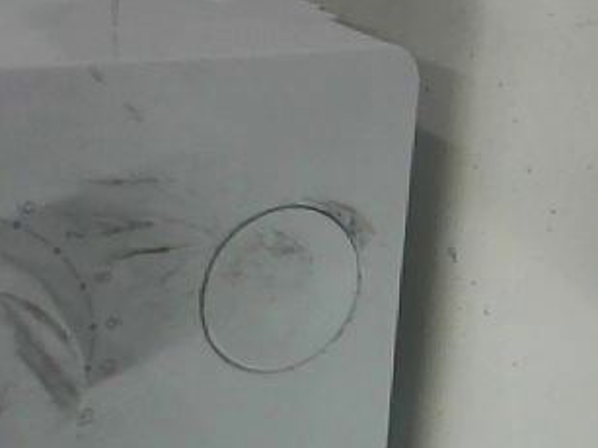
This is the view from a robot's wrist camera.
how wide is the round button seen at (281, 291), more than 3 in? no
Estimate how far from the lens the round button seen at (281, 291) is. ~7.5 in
